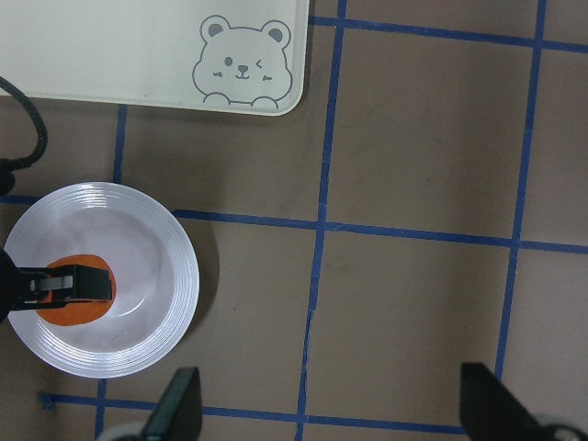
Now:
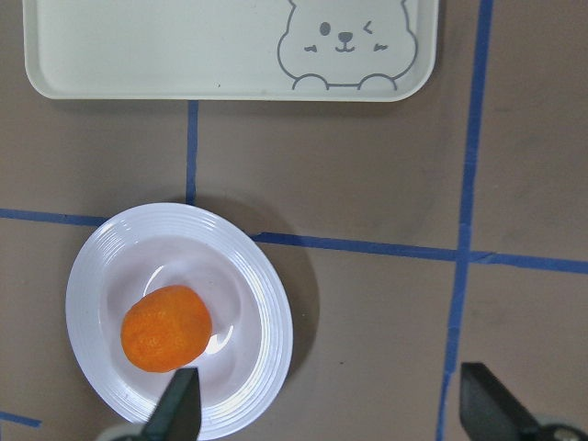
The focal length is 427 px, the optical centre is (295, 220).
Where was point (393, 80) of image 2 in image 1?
[276, 101]
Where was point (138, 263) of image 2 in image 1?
[69, 232]
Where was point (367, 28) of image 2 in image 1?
[258, 64]
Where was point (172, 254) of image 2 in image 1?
[100, 224]
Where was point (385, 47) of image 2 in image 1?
[270, 78]
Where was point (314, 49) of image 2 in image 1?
[220, 74]
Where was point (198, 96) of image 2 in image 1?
[127, 101]
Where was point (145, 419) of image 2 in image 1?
[70, 364]
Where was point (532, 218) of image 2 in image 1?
[365, 200]
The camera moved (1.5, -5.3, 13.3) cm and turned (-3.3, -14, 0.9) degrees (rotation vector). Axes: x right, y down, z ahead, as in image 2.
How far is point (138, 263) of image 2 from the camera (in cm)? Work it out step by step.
Match in image 1: (69, 232)
Lens distortion: small
Without the rotation = (69, 232) rotated by (3.3, 14, -0.9) degrees = (189, 210)
Disparity in y = 210 - 263 = -53 px
Pixels from centre = 210 - 220 = -10 px
Depth = (focal length * move down - pixels from centre * move ahead) / disparity = (427 * (-5.3) - (-10) * 13.3) / (-53) = (-2263.1 - (-133)) / (-53) = -2130.1 / (-53) = 40.2 cm
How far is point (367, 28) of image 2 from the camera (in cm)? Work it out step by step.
Match in image 1: (258, 64)
Lens distortion: small
Without the rotation = (258, 64) rotated by (3.3, 14, -0.9) degrees = (361, 34)
Disparity in x = 361 - 367 = -6 px, too small to triangulate
Depth by eye ≈ 34.6 cm
